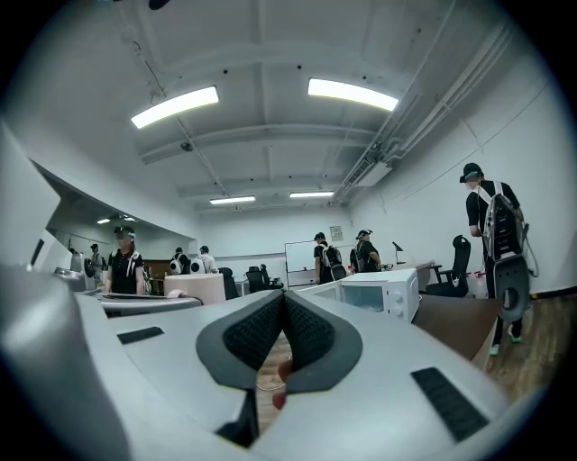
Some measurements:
the point at (334, 191) z-depth	3.62 m
measured distance the point at (266, 181) to the point at (334, 191)	1.94 m
the point at (190, 176) farther than the point at (375, 127) by	0.85 m
range offset the point at (361, 178) behind the point at (376, 119)	1.04 m
